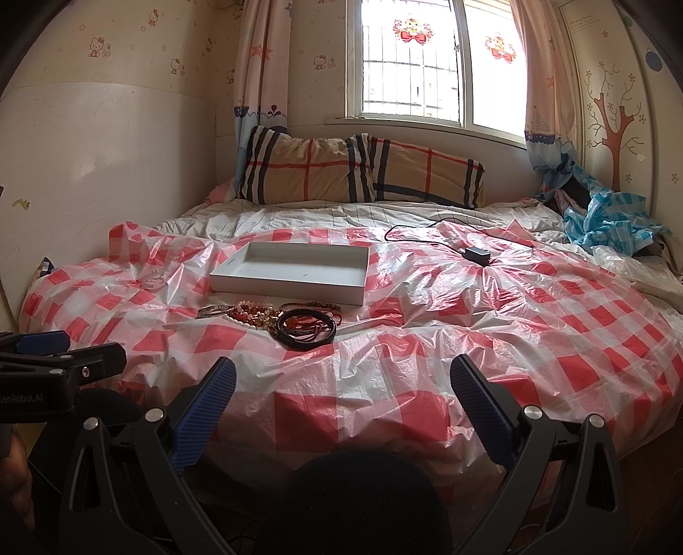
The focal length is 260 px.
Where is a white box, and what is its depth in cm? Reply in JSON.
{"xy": [288, 270], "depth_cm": 54.7}
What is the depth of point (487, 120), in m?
1.17
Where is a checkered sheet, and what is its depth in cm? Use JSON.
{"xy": [551, 326], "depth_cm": 30.4}
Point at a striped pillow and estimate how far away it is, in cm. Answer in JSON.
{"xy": [288, 168], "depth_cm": 110.4}
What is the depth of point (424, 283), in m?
0.45
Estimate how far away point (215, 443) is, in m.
0.20
